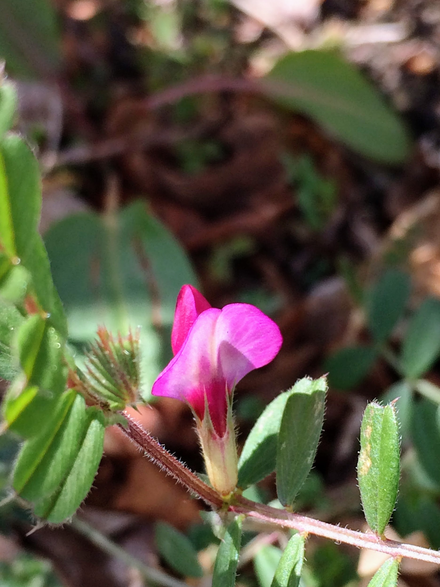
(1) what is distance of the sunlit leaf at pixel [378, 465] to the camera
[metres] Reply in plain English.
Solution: From the lens, the sunlit leaf at pixel [378, 465] is about 0.087m away.
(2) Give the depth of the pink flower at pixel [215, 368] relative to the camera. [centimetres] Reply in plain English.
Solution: Looking through the camera, the pink flower at pixel [215, 368] is about 8.5cm away.
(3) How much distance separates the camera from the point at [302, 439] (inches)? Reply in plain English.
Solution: The depth of the point at [302, 439] is 3.6in.
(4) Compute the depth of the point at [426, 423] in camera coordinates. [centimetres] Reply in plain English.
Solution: The distance between the lens and the point at [426, 423] is 12.3cm.
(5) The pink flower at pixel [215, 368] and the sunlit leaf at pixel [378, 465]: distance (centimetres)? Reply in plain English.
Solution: In the real scene, the pink flower at pixel [215, 368] and the sunlit leaf at pixel [378, 465] are separated by 1.9cm, point to point.
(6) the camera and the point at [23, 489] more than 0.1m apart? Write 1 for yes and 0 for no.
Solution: 0
